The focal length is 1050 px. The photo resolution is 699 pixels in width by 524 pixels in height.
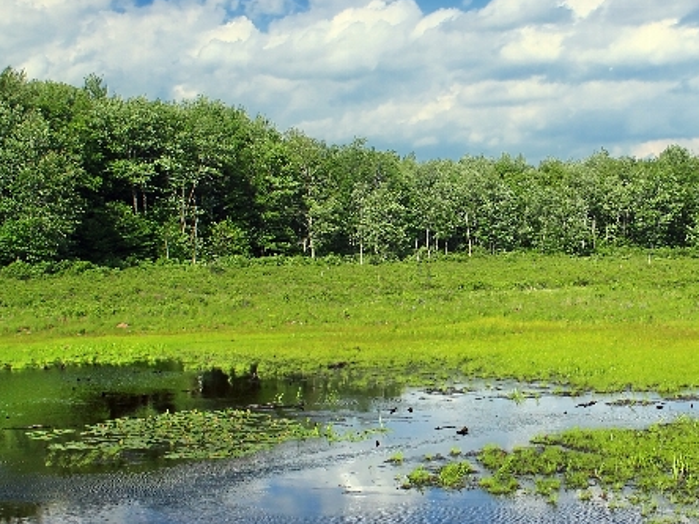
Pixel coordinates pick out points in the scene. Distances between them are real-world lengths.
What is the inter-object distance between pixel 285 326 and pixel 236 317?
4.35 m

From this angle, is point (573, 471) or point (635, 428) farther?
point (635, 428)

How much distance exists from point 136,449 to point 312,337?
1014 inches

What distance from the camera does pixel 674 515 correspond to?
21890mm

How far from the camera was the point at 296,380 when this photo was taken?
4328 cm

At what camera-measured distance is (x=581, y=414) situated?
111 ft

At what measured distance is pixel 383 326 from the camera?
5987 centimetres

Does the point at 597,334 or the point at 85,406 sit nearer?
the point at 85,406

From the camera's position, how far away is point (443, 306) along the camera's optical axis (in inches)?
2606

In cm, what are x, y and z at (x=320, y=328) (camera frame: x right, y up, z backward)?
(-158, -379, -6012)

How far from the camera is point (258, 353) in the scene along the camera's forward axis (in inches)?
1995

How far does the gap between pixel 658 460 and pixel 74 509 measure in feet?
47.3

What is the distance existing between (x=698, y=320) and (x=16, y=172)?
173ft

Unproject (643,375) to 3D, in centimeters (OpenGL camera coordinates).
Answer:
(1174, -454, -4068)

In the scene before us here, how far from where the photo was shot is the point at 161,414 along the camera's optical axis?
3563 centimetres

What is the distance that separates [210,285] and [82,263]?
12131 mm

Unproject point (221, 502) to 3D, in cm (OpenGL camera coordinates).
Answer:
(-296, -564, -2486)

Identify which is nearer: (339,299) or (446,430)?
(446,430)

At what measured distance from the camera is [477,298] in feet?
231

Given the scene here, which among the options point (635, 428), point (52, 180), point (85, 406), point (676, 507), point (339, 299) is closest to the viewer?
point (676, 507)

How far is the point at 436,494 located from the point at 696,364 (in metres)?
22.0

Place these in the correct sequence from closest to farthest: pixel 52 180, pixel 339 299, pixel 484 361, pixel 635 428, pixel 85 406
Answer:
pixel 635 428 → pixel 85 406 → pixel 484 361 → pixel 339 299 → pixel 52 180

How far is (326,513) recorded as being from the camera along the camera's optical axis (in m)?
23.5
